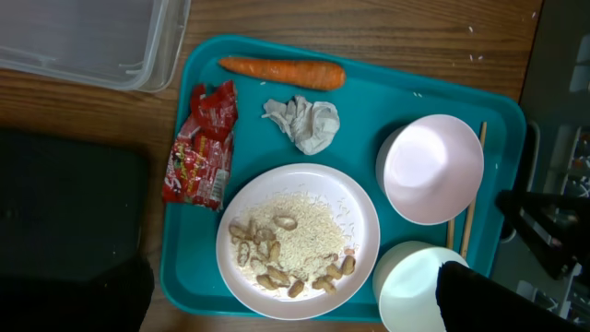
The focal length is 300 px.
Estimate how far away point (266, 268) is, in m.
0.342
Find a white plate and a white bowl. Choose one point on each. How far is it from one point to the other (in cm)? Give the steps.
White plate: pixel (312, 179), depth ≈ 33.6 cm
White bowl: pixel (429, 169), depth ≈ 36.5 cm
Offset across the image ≈ 14.5 cm
Depth offset = 36.5 − 33.6 = 2.9 cm
Distance = √(offset across the image² + depth offset²) = √(14.5² + 2.9²) = 14.8 cm
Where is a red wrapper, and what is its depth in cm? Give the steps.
Pixel: (199, 160)
Edges: (192, 203), (212, 94)
Apparent size = √((212 − 192)² + (203 − 94)²) = 111 px
Physical size ≈ 11.1 cm
Depth = focal length × physical size / apparent size = 300 × 11.1 / 111 = 30.0 cm
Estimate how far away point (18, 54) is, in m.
0.278
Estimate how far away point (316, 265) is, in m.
0.350
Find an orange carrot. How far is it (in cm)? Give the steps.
Pixel: (318, 75)
Edges: (230, 70), (345, 76)
Apparent size = √((345 − 230)² + (76 − 70)²) = 115 px
Physical size ≈ 11.7 cm
Depth = focal length × physical size / apparent size = 300 × 11.7 / 115 = 30.5 cm
